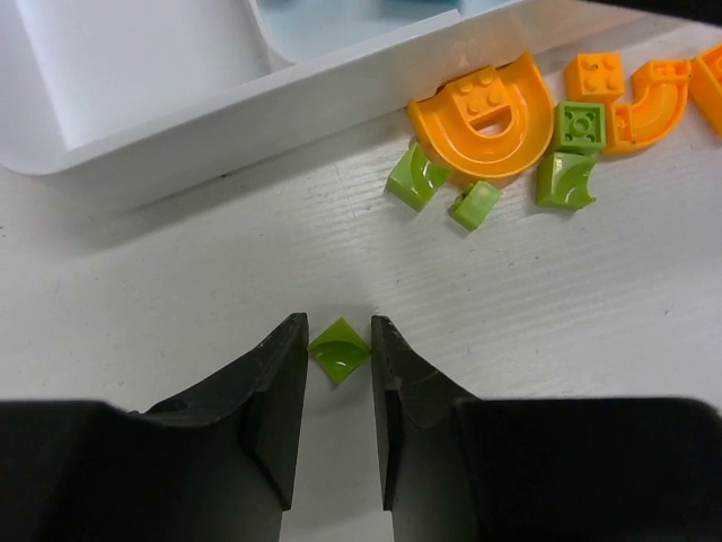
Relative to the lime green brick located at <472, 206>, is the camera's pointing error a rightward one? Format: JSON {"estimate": "no"}
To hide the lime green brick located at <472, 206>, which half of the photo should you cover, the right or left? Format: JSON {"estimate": "right"}
